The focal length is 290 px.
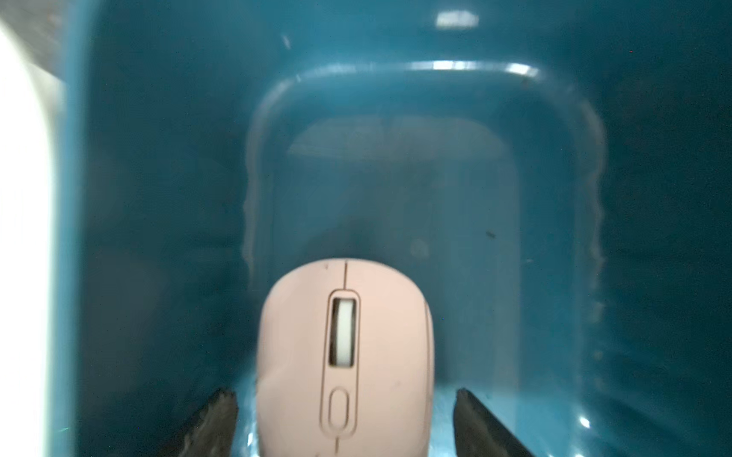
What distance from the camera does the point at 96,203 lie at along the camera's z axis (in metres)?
0.059

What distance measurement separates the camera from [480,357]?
0.389 ft

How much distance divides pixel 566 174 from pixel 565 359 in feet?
0.224

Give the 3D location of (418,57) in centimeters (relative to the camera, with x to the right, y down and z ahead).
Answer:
(1.9, -6.0, 11.3)

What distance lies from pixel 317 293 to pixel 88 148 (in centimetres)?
6.7

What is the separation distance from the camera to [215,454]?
0.247ft

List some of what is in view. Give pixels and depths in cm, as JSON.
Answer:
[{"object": "pink mouse", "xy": [345, 358], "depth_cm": 8.7}]

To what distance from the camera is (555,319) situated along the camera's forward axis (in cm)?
11.8

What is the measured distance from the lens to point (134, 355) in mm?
69

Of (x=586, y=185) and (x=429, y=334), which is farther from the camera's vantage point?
(x=586, y=185)

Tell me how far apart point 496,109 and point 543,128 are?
19mm

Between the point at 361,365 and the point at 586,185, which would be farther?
the point at 586,185

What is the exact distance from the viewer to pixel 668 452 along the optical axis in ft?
0.325

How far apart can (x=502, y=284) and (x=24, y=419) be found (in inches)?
8.54

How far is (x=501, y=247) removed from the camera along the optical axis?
0.391ft

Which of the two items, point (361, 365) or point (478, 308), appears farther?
point (478, 308)

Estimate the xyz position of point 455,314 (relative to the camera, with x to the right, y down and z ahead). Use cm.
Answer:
(3.6, 3.3, 11.9)

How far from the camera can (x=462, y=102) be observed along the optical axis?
11.8 centimetres
